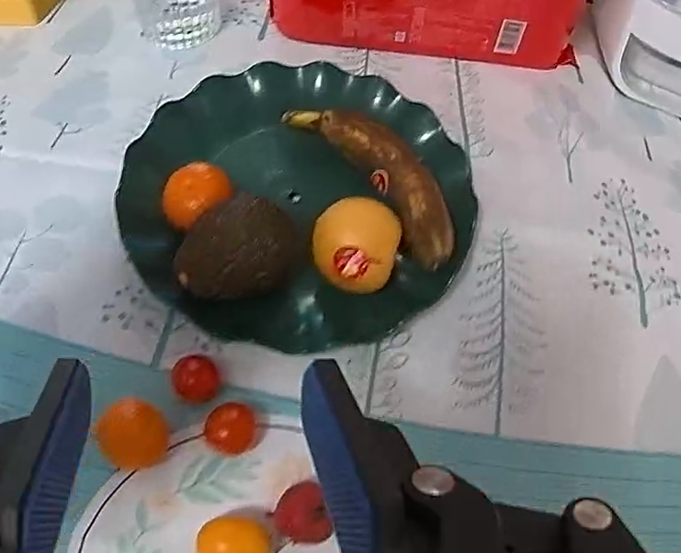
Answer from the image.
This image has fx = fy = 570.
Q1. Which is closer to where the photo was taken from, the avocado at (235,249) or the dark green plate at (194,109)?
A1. avocado

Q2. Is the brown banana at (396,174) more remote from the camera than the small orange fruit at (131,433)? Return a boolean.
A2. true

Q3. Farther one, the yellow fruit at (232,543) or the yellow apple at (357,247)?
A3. yellow apple

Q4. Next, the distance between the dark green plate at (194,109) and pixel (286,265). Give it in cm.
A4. 16.8

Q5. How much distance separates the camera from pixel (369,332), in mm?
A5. 323

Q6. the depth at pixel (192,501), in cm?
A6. 28.5

